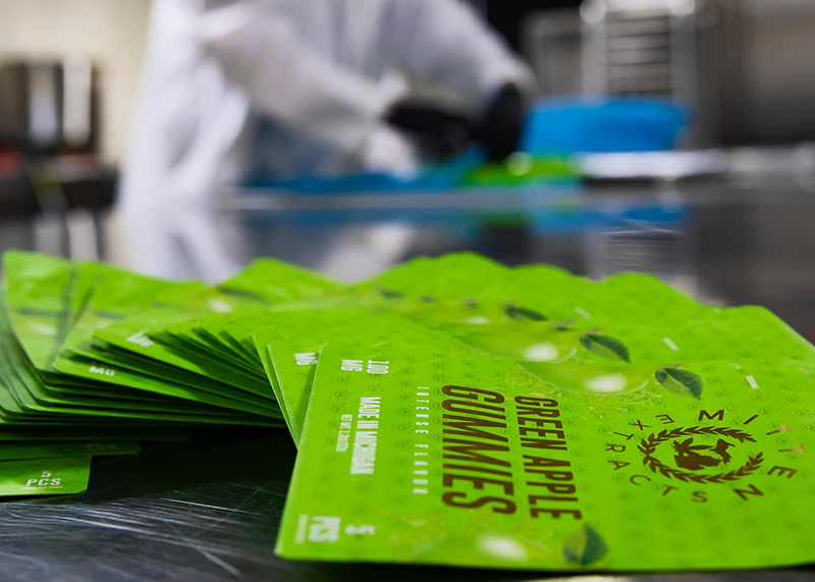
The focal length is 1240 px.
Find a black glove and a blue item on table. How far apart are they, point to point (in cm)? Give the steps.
Black glove: pixel (431, 127), depth ≈ 198.5 cm
Blue item on table: pixel (603, 125), depth ≈ 253.0 cm
Offset in the image plane ≈ 36.9 cm
Depth offset = 253.0 − 198.5 = 54.5 cm
Distance = √(offset in the image plane² + depth offset²) = √(36.9² + 54.5²) = 65.8 cm
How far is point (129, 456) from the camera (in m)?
0.71
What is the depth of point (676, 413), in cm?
67.4
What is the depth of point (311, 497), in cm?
63.3
